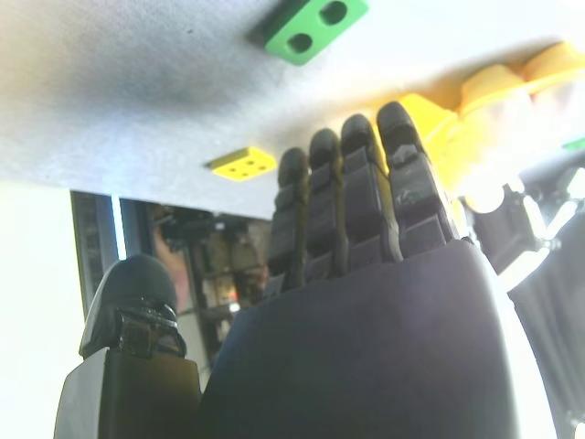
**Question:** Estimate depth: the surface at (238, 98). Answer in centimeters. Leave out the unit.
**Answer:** 17.3

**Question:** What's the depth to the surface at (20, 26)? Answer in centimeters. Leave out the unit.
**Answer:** 10.1

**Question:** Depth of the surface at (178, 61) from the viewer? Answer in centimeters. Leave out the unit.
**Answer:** 13.6

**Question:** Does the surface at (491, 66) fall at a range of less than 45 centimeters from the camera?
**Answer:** yes

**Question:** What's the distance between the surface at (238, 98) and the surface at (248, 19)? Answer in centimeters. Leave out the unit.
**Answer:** 5.4

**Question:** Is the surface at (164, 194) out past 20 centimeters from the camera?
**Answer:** yes

